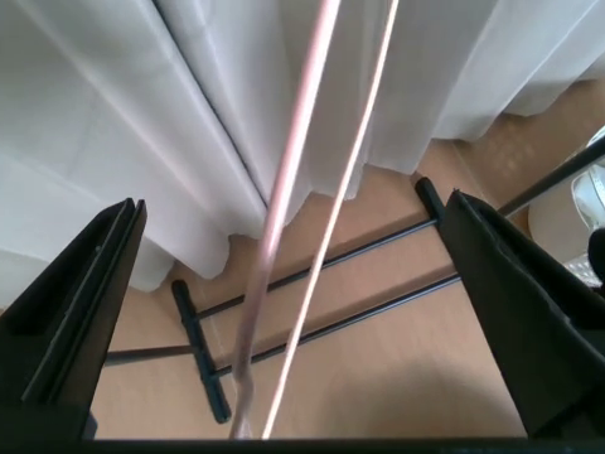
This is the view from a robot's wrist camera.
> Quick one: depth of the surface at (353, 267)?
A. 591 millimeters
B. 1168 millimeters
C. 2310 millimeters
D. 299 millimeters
B
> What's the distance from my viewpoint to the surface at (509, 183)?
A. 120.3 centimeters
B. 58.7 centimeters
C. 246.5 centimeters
A
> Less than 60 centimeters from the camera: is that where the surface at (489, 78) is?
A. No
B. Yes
A
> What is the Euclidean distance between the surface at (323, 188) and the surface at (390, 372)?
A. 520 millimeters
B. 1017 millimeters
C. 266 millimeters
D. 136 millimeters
A
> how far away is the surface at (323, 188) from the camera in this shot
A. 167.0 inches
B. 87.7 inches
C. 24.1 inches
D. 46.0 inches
D
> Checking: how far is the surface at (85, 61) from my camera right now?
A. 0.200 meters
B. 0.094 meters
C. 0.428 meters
C
